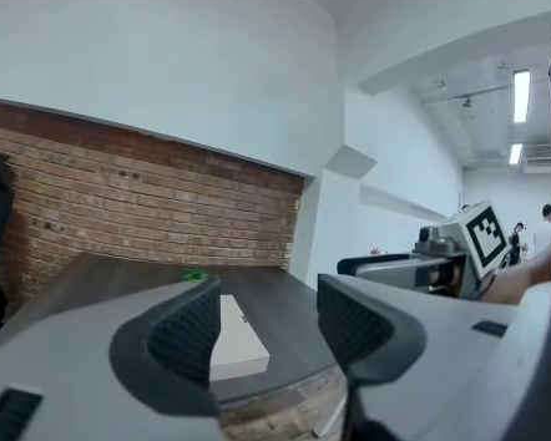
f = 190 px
- Depth estimate for the point at 281,140, please. In centimetres, please. No need to be exact. Don't use digits.
- one hundred seven centimetres
- I need to know: is the point at 423,267 over 10 centimetres from the camera?
- yes
- What's the camera depth reading for the point at 158,112, in centimetres? No need to be exact. Don't use digits.
- seventy-two centimetres
- Say the depth of the point at 97,122. In centimetres, please. No need to be exact. Don't use digits.
- sixty-seven centimetres
- In the actual world, the point at 281,140 is how far from the point at 423,267, in centimetres? No need to be exact. Don't use digits.
- one hundred six centimetres
